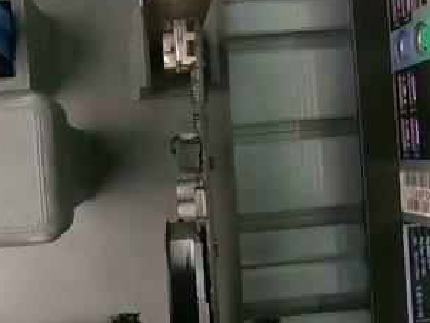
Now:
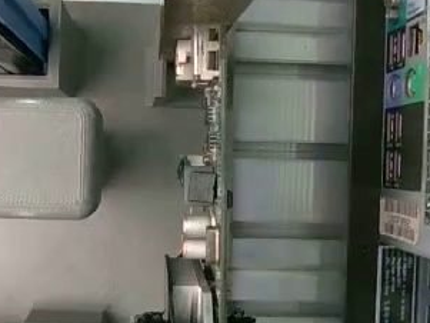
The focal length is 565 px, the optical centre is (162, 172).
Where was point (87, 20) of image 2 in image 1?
[57, 11]
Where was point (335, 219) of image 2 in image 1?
[350, 200]
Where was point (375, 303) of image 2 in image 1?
[405, 290]
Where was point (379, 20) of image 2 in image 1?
out of view
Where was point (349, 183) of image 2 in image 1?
[363, 159]
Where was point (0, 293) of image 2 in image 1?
out of view
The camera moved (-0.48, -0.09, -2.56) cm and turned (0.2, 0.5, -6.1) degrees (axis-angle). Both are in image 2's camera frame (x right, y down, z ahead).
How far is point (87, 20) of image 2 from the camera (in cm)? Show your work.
Match in image 1: (57, 11)
Lens distortion: small
Corrected for the turn = (57, 11) rotated by (-0.2, -0.5, 6.1) degrees = (70, 2)
Parallax in y = 2 - 20 = -18 px
Pixels from centre = 2 - 172 = -170 px
Depth = (focal length × move down - pixels from centre × move ahead) / parallax = (565 × (-0.09) - (-170) × (-2.56)) / (-18) = (-50.85 - 435.2) / (-18) = -486.05 / (-18) = 27.0 cm
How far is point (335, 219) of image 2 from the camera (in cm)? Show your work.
Match in image 1: (350, 200)
Lens distortion: small
Corrected for the turn = (350, 200) rotated by (-0.2, -0.5, 6.1) degrees = (340, 221)
Parallax in x = 340 - 335 = 5 px, too small to triangulate
Estimated depth ≈ 27.9 cm
